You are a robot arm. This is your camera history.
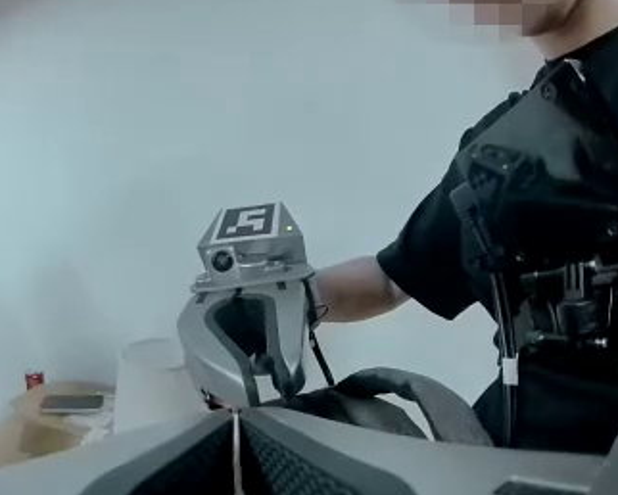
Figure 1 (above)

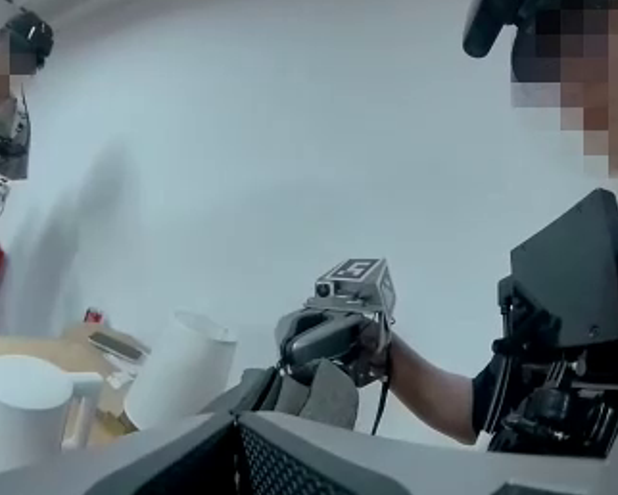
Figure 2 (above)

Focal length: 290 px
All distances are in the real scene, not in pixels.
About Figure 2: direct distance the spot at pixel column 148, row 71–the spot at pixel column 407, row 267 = 1411 mm
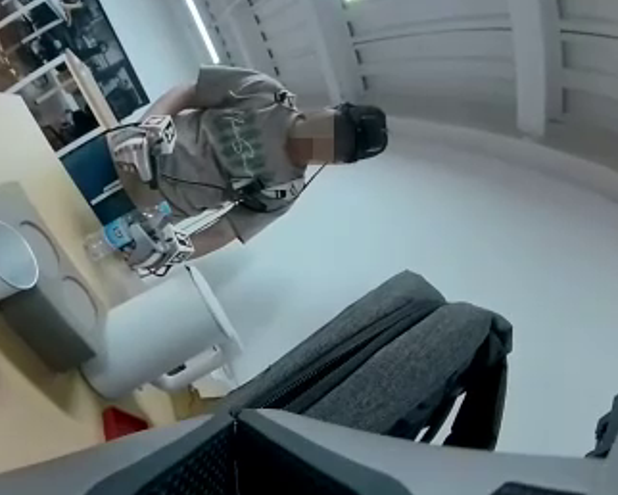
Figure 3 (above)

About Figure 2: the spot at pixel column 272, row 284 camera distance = 798 mm
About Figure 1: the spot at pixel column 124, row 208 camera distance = 684 mm
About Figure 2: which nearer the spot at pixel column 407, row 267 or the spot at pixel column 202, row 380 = the spot at pixel column 202, row 380
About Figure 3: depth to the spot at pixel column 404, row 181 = 1698 mm
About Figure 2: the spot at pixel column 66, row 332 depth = 624 mm
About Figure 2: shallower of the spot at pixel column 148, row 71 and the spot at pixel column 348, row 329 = the spot at pixel column 348, row 329
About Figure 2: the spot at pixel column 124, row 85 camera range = 1167 mm
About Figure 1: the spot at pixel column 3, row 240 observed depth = 643 mm
